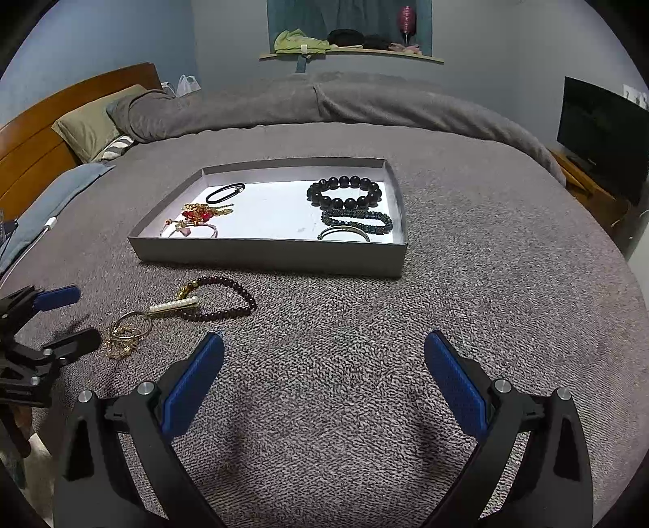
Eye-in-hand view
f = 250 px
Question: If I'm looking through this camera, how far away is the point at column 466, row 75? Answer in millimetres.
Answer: 1438 mm.

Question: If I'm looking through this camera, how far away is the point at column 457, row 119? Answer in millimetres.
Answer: 546 mm.

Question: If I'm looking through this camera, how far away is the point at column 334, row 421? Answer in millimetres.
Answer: 128 mm.

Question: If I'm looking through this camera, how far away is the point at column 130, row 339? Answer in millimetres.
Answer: 163 mm.

